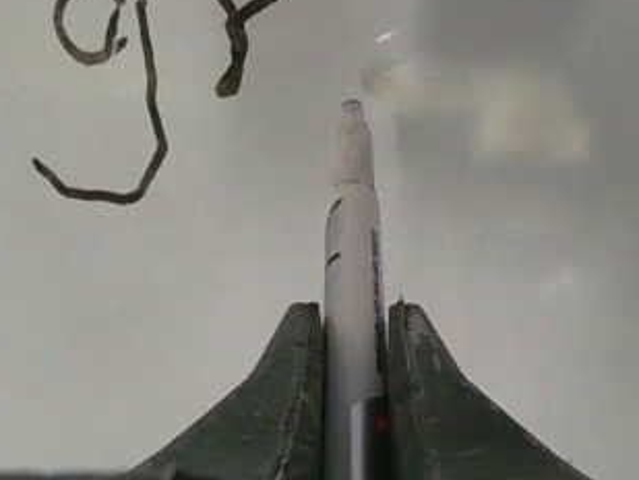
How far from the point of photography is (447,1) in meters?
0.188

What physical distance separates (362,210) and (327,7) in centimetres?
5.4

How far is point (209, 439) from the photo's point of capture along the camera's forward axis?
0.298ft

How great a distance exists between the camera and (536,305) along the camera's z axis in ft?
0.737

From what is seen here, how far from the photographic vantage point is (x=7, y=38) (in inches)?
8.26

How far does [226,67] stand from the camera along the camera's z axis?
0.204 meters

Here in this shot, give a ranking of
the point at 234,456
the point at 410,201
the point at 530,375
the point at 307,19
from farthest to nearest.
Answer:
1. the point at 530,375
2. the point at 410,201
3. the point at 307,19
4. the point at 234,456

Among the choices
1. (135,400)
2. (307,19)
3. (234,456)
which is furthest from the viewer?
(135,400)

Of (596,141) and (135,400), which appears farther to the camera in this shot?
(135,400)

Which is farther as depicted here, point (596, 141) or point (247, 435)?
point (596, 141)

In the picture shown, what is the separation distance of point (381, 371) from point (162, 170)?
11.6cm

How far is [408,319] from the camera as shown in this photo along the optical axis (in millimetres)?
130

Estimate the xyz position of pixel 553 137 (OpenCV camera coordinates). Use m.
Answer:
(0.053, -0.023, 0.200)

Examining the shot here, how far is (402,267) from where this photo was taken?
8.86 inches

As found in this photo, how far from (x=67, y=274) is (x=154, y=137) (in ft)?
0.167

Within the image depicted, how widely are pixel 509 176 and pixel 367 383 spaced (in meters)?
0.105

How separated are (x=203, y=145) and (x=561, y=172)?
0.085m

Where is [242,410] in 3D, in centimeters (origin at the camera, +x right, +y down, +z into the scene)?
(-0.8, 1.9, 9.8)

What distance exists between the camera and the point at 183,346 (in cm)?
25.0

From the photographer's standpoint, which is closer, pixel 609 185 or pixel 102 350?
pixel 609 185

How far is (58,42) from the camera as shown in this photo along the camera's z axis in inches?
8.18

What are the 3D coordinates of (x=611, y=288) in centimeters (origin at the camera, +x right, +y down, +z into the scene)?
(7.3, 1.2, 21.8)

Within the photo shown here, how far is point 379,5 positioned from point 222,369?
0.113 metres
